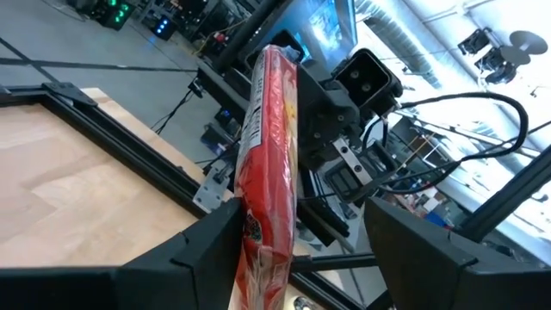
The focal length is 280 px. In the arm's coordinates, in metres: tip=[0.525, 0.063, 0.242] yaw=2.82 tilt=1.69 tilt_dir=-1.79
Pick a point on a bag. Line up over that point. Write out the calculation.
Bag: pixel (269, 164)
Where the gripper would land: below the image
Offset right in the image ≈ -0.022 m
Offset up in the image ≈ -0.001 m
Image right, in the arm's axes = (cos(yaw), sin(yaw)) = (cos(2.82), sin(2.82)) = (-0.949, 0.316)
Image up, in the arm's axes = (-sin(yaw), cos(yaw)) = (-0.316, -0.949)
Move = offset right × image right + offset up × image up = -0.022 × (-0.949, 0.316) + (-0.001) × (-0.316, -0.949) = (0.021, -0.006) m
Goal = tip + move = (0.525, 0.063) + (0.021, -0.006) = (0.546, 0.057) m
Length of the move = √(0.021² + (-0.006)²) = 0.022 m
Lined up before the move (within 0.02 m)? 0.022 ≥ 0.02, so no
